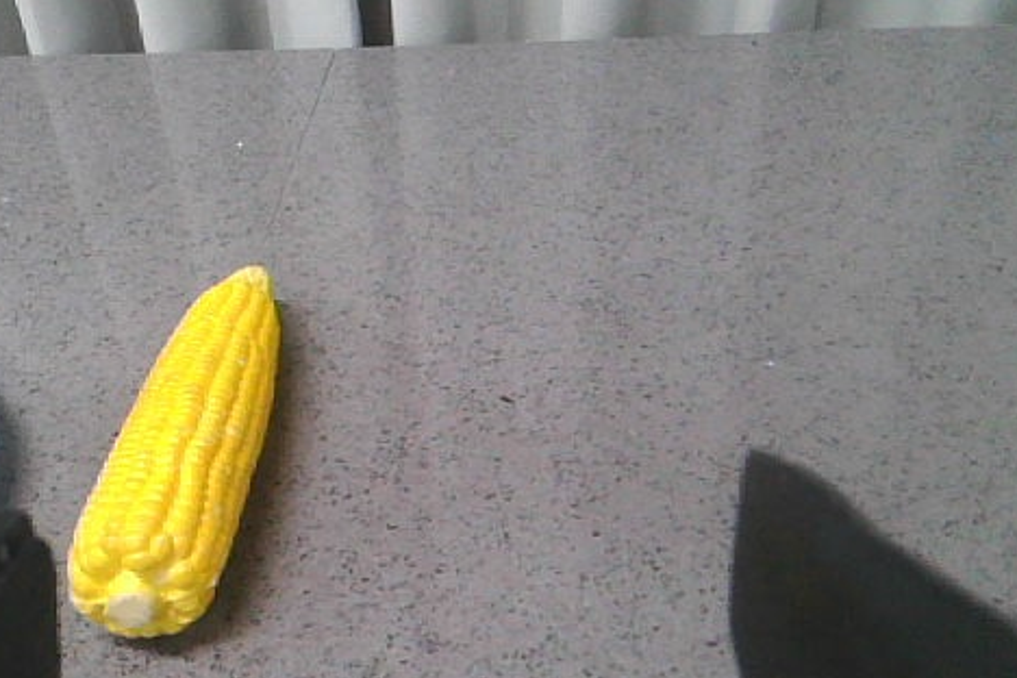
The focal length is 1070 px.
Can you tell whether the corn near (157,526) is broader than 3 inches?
No
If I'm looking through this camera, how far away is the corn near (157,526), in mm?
I'd say 322 millimeters.
